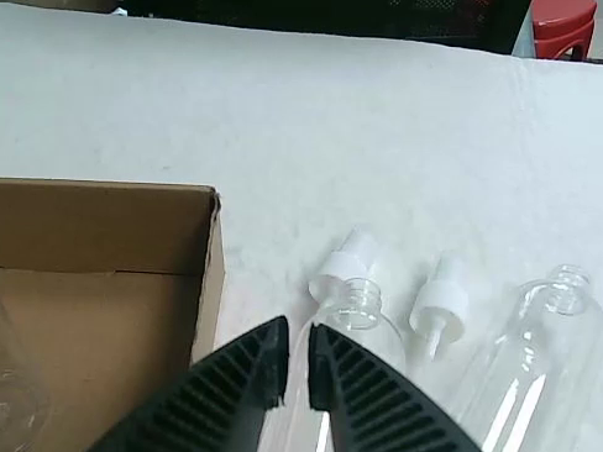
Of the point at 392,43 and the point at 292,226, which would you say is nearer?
the point at 292,226

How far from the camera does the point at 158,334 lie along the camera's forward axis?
0.862ft

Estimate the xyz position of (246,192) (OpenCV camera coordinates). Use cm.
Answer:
(-3.4, -2.1, 34.3)

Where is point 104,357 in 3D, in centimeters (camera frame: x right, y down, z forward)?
(-8.9, 6.0, 25.3)

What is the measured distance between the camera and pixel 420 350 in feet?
0.85

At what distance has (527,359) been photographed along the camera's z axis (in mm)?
258

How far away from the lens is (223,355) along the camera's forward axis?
0.12 meters

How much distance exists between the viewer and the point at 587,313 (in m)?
0.28

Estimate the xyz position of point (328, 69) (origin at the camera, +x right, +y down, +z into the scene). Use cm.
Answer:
(2.1, -12.4, 45.2)

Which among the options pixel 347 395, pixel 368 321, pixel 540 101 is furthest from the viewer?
pixel 540 101

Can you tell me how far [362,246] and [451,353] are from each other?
0.07m

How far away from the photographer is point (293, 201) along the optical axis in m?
0.34

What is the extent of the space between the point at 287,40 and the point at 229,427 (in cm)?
43.4

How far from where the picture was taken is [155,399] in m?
0.10

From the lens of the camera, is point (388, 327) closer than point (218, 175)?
Yes

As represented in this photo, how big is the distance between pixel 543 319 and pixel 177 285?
0.607ft

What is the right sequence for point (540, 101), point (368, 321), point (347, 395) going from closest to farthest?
point (347, 395) < point (368, 321) < point (540, 101)

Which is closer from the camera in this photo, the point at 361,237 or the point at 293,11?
the point at 361,237

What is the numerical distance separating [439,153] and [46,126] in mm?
266

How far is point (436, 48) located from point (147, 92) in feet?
0.79

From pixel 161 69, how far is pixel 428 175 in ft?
0.75

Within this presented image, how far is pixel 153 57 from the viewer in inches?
18.18

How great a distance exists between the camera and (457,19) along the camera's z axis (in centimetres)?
66.7
